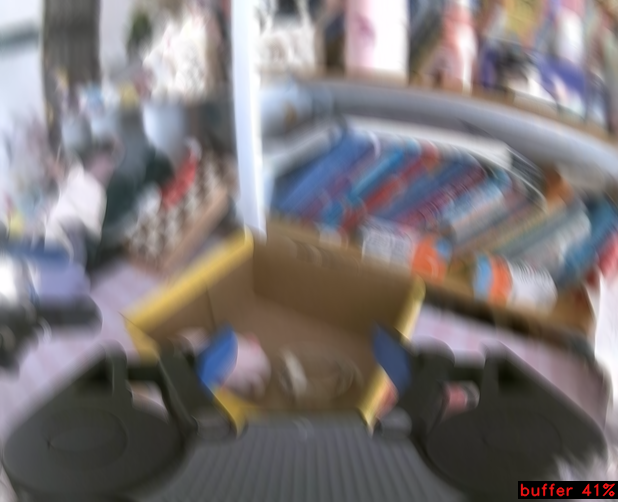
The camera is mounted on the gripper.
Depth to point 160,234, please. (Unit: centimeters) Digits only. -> 52.1
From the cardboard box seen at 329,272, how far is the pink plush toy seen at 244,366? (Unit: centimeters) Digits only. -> 15.0
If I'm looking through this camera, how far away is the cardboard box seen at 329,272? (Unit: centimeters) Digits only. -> 37.6
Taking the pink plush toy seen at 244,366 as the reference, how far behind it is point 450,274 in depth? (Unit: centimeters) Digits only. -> 16.6
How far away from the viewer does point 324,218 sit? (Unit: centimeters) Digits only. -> 59.0
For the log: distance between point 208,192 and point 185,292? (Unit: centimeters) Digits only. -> 28.5
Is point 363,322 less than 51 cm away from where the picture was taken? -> Yes.
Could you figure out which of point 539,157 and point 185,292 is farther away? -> point 539,157
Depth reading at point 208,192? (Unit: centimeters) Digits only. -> 56.0
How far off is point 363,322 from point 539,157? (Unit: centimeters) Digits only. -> 46.9
